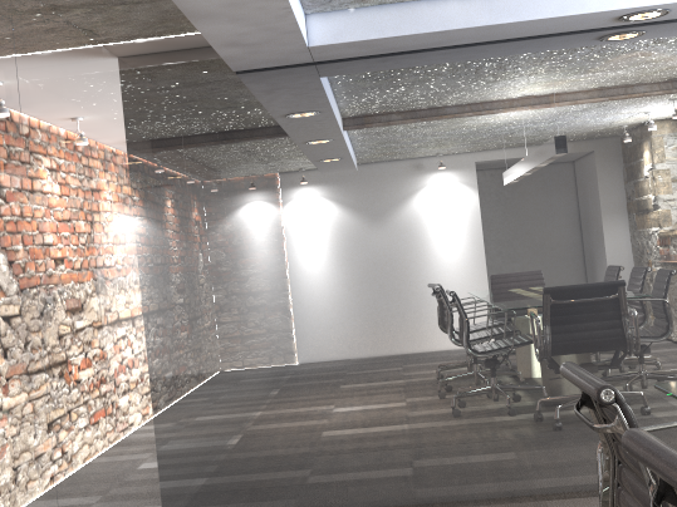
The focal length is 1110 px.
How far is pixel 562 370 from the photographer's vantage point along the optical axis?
255 centimetres

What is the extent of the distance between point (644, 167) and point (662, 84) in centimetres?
37

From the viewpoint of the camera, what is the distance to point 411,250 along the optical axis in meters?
5.01

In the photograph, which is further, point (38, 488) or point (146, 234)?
point (146, 234)

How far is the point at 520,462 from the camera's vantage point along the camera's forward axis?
498cm

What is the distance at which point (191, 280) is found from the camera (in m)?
5.05

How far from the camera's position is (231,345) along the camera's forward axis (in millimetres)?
5041

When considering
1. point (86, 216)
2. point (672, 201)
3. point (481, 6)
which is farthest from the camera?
point (672, 201)

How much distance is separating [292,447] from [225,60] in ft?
5.73

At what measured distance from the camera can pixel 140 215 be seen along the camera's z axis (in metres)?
5.06

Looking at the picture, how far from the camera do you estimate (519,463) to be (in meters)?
4.98

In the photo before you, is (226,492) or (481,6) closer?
(481,6)

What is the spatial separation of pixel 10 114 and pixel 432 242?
214cm

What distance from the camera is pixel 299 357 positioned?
503 cm

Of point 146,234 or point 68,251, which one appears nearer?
point 68,251

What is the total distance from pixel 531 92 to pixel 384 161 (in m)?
0.72

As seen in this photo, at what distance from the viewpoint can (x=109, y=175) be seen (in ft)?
15.4

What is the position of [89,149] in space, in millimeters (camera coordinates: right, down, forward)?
(-996, -415, 4405)

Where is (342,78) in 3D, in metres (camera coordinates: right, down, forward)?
(0.02, -0.79, 5.02)

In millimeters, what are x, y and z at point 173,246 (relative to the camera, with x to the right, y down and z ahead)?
(-752, -32, 5053)

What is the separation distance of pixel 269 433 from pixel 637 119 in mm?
2147

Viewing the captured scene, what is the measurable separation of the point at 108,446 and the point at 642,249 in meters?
2.44

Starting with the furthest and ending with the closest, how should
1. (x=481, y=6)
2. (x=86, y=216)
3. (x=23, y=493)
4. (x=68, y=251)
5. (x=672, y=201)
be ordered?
(x=672, y=201)
(x=481, y=6)
(x=86, y=216)
(x=68, y=251)
(x=23, y=493)
